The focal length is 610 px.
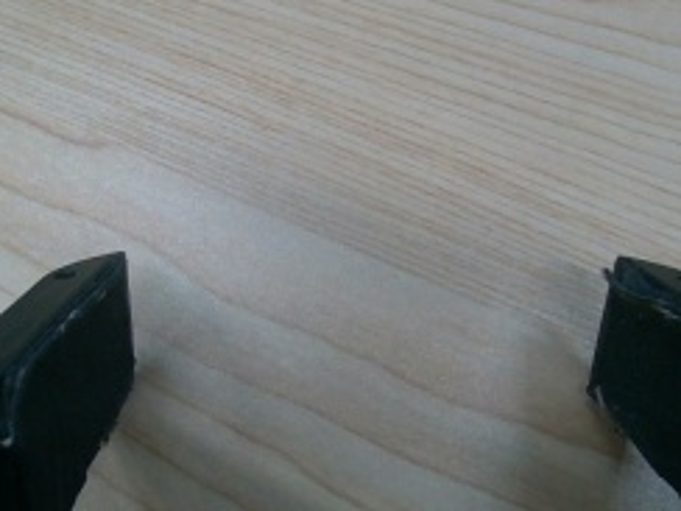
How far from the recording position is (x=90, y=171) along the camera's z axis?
0.119 m

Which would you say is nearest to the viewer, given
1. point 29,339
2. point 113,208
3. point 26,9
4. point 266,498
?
point 29,339

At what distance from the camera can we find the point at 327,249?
0.113m

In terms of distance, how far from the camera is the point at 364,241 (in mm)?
114

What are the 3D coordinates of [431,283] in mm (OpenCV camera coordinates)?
(16, 5, 111)

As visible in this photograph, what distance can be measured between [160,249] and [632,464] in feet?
0.287

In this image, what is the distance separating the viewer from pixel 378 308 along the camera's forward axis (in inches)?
4.26

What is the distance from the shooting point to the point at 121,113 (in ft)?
0.414

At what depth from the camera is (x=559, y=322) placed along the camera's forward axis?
0.356 feet

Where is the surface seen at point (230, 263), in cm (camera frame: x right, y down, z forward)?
(-2.0, 0.2, 11.1)

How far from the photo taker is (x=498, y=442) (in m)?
0.098

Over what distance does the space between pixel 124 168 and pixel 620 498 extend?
105 mm

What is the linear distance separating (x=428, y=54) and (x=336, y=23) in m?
0.023

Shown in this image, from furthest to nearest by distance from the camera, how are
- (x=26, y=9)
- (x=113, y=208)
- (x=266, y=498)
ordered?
1. (x=26, y=9)
2. (x=113, y=208)
3. (x=266, y=498)

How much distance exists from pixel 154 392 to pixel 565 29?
0.394 feet

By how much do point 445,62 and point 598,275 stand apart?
57 mm

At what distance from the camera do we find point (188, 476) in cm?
9.3

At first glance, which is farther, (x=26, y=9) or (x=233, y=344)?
(x=26, y=9)

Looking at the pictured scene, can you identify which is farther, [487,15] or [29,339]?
[487,15]

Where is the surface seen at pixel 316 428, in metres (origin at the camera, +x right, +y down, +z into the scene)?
(-0.004, 0.028, 0.098)

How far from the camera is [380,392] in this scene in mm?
101

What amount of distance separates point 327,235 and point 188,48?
5.8 cm

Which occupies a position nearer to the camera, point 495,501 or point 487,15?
point 495,501
